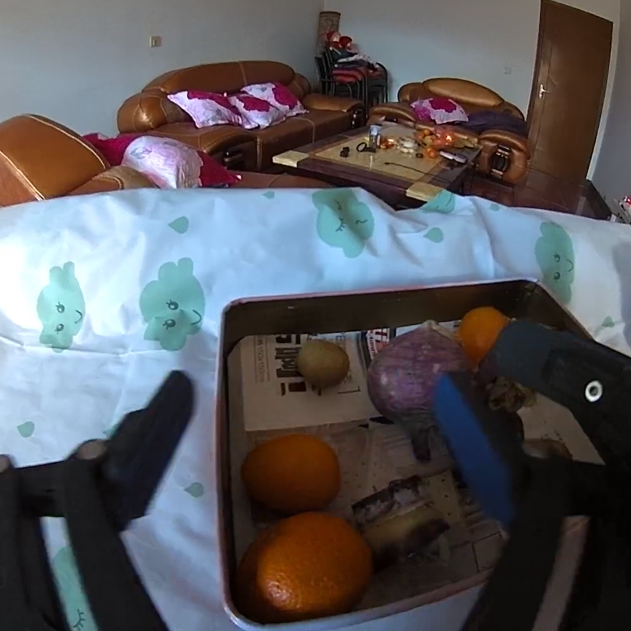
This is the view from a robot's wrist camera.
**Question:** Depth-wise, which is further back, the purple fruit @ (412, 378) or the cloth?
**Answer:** The cloth.

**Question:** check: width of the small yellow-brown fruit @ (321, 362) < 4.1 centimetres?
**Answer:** Yes.

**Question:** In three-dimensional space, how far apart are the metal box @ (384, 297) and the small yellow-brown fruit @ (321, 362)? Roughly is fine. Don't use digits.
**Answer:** Five centimetres.

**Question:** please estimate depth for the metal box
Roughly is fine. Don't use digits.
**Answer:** Twenty centimetres.

